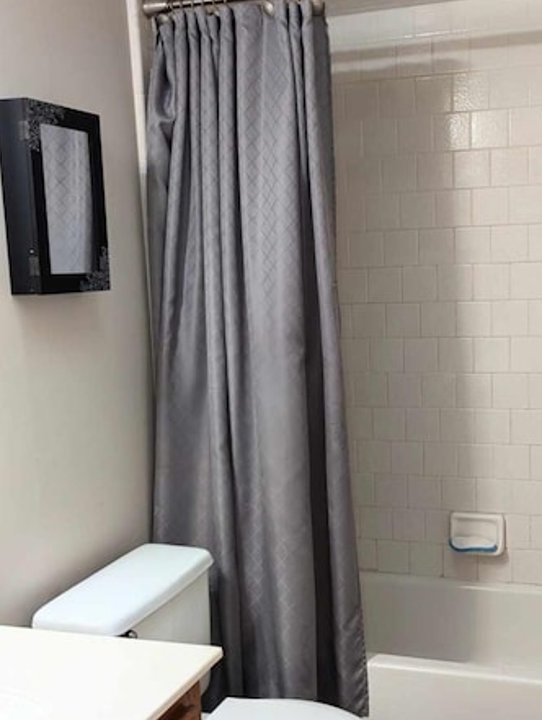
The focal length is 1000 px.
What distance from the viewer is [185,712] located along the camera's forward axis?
1.54 m

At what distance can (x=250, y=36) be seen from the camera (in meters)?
2.52

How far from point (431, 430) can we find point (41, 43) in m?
1.63

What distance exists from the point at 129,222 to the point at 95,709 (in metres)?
1.47

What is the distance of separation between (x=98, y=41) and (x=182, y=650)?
1.52m

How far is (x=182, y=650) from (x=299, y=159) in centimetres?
133

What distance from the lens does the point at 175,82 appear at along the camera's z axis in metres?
2.58

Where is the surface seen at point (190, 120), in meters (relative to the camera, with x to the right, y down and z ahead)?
(-0.20, -0.60, 2.57)

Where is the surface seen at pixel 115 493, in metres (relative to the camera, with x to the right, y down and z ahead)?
(-0.39, 0.33, 2.47)

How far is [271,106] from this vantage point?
98.8 inches

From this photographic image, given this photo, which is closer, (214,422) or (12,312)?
(12,312)

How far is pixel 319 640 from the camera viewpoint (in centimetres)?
264

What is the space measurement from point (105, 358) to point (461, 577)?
1421mm

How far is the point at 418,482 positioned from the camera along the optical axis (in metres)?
3.17

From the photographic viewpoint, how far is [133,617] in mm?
2029

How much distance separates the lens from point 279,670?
2.52 m

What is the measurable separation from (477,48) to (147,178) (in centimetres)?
110

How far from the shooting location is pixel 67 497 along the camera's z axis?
2.27m

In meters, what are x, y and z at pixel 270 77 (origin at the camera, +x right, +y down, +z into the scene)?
(0.00, -0.70, 2.51)

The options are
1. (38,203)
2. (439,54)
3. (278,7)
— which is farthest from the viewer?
(439,54)

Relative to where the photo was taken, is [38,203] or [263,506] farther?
[263,506]

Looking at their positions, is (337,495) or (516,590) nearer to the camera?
(337,495)

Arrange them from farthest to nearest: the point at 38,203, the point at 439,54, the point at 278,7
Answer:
the point at 439,54, the point at 278,7, the point at 38,203
